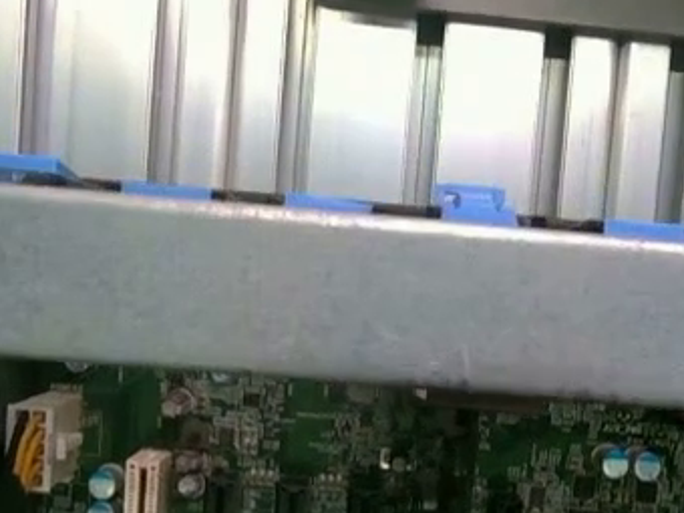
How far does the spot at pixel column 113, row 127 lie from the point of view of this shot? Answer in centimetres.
25.2 cm
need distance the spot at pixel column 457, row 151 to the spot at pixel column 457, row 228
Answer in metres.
0.173 m
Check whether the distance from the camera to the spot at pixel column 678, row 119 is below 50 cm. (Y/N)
Y
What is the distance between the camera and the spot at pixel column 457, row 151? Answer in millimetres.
248 mm
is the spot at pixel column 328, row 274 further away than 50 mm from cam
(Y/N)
Y
